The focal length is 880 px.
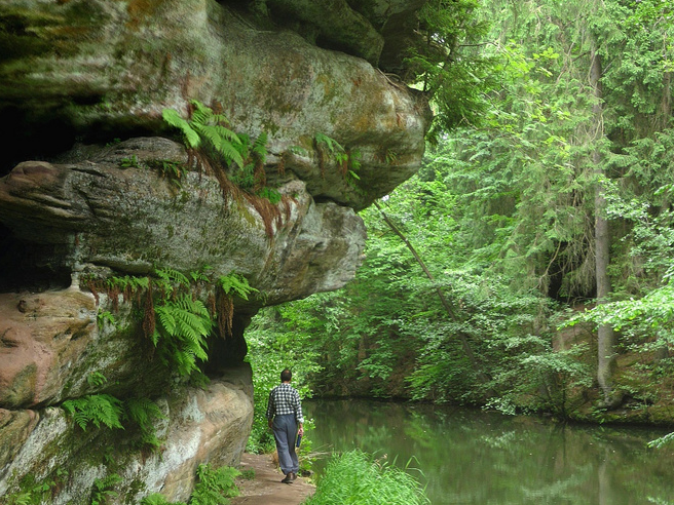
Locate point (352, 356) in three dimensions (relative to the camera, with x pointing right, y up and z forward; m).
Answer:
(0.58, -4.03, 33.54)

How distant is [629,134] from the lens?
24.6 meters

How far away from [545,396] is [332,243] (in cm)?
1434

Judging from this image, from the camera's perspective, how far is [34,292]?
28.8 ft

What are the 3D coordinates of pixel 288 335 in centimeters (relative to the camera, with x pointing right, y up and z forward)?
(-136, -230, 2407)

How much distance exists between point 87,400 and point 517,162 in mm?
18804

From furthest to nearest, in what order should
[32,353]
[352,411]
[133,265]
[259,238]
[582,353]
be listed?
[352,411]
[582,353]
[259,238]
[133,265]
[32,353]

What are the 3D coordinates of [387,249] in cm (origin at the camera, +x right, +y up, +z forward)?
(161, 3, 2859)

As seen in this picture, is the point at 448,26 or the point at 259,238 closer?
the point at 259,238

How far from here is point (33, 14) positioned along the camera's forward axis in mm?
7612

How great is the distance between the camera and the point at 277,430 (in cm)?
1460

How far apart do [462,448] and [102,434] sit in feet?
43.4

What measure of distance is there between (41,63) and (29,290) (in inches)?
90.8

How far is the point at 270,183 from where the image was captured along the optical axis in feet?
38.1

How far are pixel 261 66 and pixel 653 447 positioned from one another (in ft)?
43.9

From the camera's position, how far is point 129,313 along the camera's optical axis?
9416 mm

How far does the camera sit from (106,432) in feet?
32.2

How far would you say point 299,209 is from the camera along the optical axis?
12.1 metres

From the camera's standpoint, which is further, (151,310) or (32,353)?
(151,310)

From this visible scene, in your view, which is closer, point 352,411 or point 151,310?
point 151,310

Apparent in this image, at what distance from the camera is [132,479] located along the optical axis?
33.8 ft

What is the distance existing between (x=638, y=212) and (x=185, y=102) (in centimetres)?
1328

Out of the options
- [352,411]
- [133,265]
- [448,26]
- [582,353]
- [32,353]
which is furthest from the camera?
[352,411]
